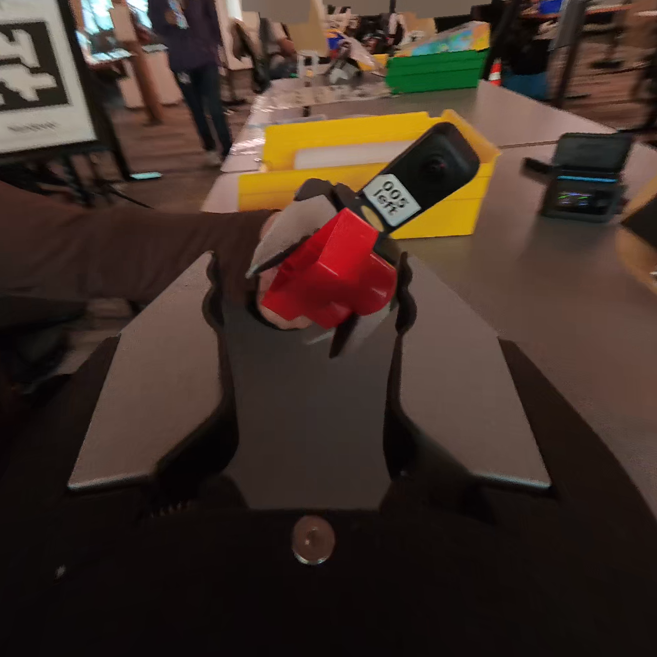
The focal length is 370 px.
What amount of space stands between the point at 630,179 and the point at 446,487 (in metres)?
0.672

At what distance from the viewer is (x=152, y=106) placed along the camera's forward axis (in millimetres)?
4160

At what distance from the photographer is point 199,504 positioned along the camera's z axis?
0.197 feet

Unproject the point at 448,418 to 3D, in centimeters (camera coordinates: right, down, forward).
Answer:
(2.3, 1.7, 7.5)

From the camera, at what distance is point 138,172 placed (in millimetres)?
3039

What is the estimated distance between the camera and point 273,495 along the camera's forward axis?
24.2 centimetres

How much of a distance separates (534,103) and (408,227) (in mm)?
744

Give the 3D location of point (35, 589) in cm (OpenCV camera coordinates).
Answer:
(-3.8, 3.3, 5.1)

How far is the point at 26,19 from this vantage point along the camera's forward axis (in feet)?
1.873

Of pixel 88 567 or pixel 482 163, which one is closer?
pixel 88 567

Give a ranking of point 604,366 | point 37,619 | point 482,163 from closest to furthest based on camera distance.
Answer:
point 37,619 < point 604,366 < point 482,163

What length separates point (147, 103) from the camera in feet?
13.544

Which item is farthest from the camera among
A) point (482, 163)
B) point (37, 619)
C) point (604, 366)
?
point (482, 163)

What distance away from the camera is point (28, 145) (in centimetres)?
62.5

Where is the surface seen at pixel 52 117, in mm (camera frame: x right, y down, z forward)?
(-521, -400, 623)

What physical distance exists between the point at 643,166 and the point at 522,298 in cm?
42.1

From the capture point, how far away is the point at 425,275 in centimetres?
11.6

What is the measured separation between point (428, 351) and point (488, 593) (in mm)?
48

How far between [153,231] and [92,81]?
526mm

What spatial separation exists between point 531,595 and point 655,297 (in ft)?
1.347

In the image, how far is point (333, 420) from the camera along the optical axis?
0.277m
